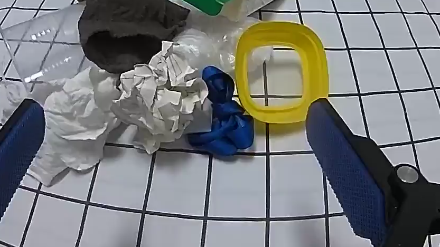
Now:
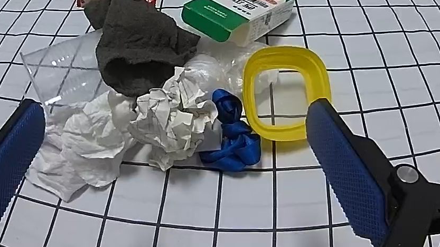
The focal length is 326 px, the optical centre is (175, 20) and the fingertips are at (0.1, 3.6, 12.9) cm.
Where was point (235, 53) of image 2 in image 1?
[227, 28]
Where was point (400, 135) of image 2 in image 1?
[399, 121]
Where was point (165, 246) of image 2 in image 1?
[151, 235]
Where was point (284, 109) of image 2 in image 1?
[278, 89]
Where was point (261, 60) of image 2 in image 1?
[254, 36]
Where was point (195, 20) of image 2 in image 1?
out of view
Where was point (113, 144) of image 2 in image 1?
[96, 124]
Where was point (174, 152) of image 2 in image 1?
[160, 134]
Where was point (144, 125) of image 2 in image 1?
[128, 105]
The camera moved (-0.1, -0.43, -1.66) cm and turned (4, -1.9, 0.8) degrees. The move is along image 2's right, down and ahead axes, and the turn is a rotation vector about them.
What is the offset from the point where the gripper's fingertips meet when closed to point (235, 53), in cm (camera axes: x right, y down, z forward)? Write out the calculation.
Match in image 1: (227, 28)
Lens distortion: small
With the camera's turn undone = (227, 28) rotated by (-4, 1.9, -0.8) degrees = (239, 50)
Parallax in x = 239 - 235 = 4 px, too small to triangulate
Depth by eye ≈ 25.7 cm
Right of the camera = (x - centre x) · depth / focal length = (235 - 175) · 25.7 / 326 = 4.7 cm
Down from the camera = (y - centre y) · depth / focal length = (53 - 20) · 25.7 / 326 = 2.6 cm
From the fingertips = (right, down, depth) - fingertips = (4.7, 2.6, 25.7) - (0.1, 3.6, 12.9) = (4.6, -1.0, 12.8) cm
Between the fingers? no
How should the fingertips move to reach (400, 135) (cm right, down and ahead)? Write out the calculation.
Match in image 1: (399, 121)
Lens distortion: too large to triangulate
Depth by eye ≈ 20.5 cm
Right of the camera ≈ 18.2 cm
Down from the camera ≈ 9.3 cm
From the fingertips = (right, down, depth) - fingertips = (18.2, 9.3, 20.5) - (0.1, 3.6, 12.9) = (18.1, 5.7, 7.6) cm
Between the fingers? no
